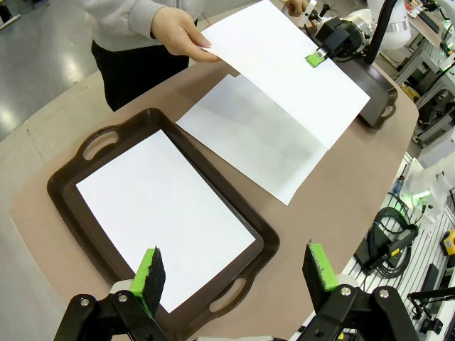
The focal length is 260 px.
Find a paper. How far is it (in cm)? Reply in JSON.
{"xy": [147, 198], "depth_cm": 46.4}
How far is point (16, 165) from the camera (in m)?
1.24
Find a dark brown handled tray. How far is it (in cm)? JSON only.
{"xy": [180, 323], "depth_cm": 39.1}
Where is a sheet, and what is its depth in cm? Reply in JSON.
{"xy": [237, 121], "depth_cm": 57.7}
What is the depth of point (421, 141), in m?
1.87
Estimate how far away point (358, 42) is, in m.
0.46
